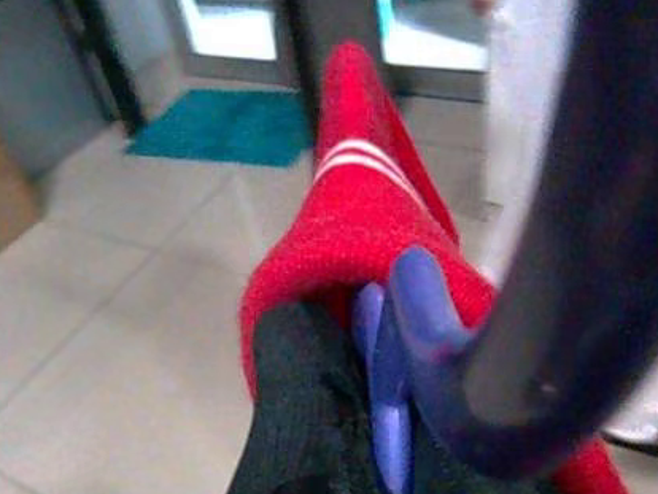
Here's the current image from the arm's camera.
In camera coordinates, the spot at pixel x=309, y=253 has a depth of 3 in.
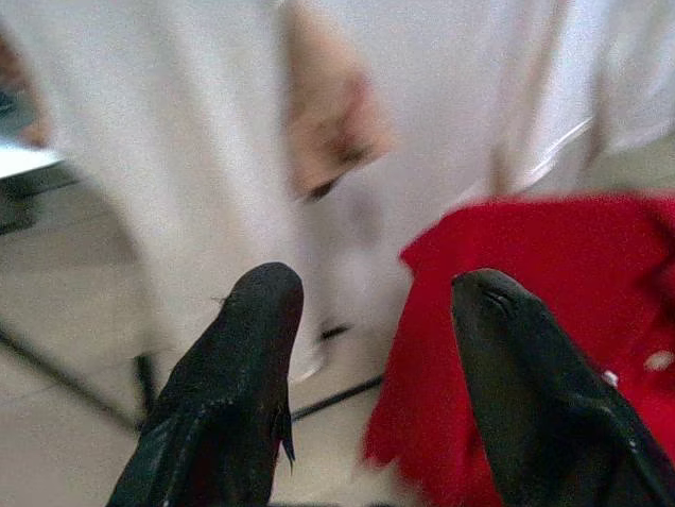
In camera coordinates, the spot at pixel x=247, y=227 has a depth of 16 in.
